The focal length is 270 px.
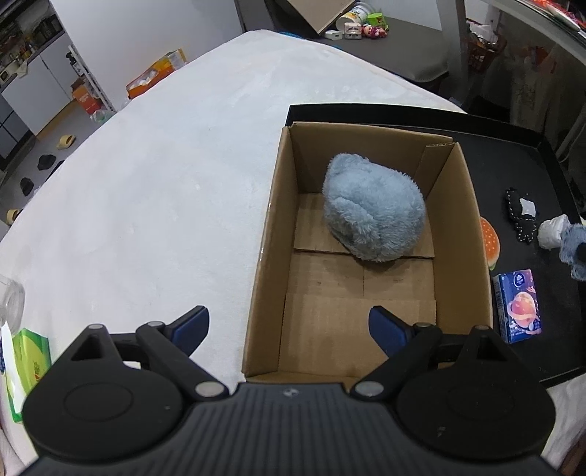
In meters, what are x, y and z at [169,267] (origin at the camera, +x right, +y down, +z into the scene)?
(-0.140, 0.026, 0.296)

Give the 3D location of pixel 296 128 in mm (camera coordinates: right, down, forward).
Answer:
(6, -100, 220)

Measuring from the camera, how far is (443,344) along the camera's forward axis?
82 mm

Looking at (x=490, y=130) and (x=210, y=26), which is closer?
(x=490, y=130)

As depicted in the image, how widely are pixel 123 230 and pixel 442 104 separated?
1.706 ft

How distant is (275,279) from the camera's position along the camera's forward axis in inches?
7.93

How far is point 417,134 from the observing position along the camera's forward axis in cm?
20.4

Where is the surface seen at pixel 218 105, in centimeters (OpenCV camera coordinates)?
(-12.5, -24.5, 42.5)

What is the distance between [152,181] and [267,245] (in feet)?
0.944

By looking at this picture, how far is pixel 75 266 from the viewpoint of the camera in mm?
326

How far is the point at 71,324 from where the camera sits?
28.4 centimetres

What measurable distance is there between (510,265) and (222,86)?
1.796ft

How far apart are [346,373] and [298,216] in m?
0.165

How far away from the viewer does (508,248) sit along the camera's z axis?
0.244 meters

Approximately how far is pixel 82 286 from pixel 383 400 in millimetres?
408

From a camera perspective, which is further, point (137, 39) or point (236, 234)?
point (137, 39)

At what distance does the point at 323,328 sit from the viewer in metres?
0.235

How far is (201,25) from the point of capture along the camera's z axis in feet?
3.696

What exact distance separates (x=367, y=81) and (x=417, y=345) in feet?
1.488

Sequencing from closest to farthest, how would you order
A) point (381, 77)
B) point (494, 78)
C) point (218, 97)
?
point (381, 77) → point (218, 97) → point (494, 78)

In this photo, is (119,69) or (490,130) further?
(119,69)

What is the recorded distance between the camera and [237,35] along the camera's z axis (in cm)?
133.7

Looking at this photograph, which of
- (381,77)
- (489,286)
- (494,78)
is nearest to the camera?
(489,286)
